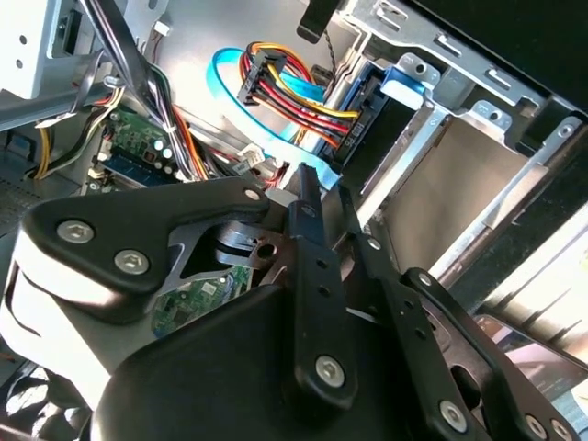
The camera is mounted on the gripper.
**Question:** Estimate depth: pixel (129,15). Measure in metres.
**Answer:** around 0.226 metres

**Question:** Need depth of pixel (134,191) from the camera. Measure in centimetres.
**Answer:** around 8.8 centimetres

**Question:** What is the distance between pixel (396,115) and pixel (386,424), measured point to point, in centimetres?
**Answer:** around 12.0 centimetres

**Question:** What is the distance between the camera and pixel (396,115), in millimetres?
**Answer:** around 152 millimetres

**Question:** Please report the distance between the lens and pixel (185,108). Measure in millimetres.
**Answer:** around 313 millimetres

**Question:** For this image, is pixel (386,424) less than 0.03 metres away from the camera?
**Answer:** no

